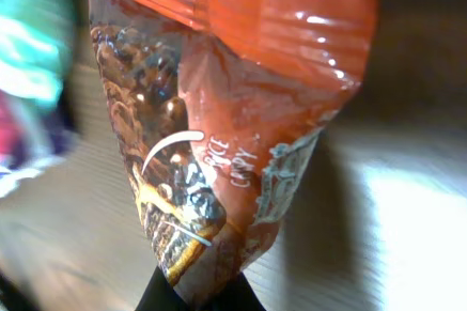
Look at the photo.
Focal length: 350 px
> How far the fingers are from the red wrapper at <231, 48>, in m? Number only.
0.06
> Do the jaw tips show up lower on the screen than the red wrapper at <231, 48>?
yes
